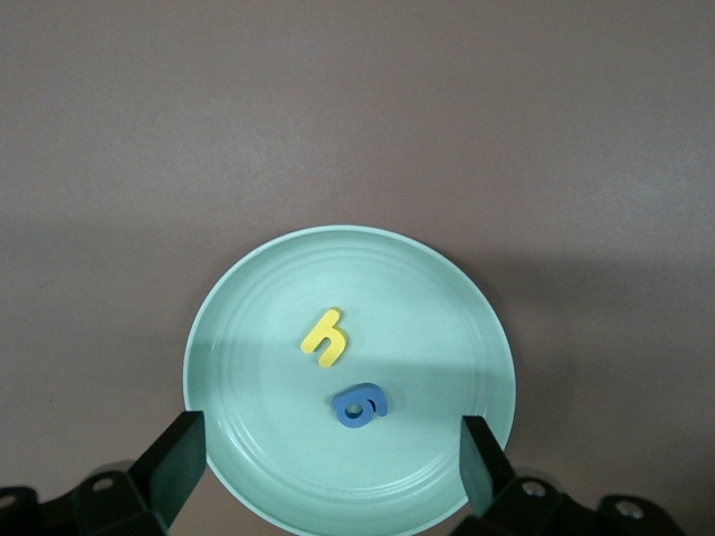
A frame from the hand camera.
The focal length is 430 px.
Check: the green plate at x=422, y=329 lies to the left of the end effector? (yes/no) No.
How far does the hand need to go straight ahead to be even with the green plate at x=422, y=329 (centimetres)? 10.9
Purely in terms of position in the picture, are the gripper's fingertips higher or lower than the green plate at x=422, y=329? Lower.
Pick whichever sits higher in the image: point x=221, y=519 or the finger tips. The finger tips.
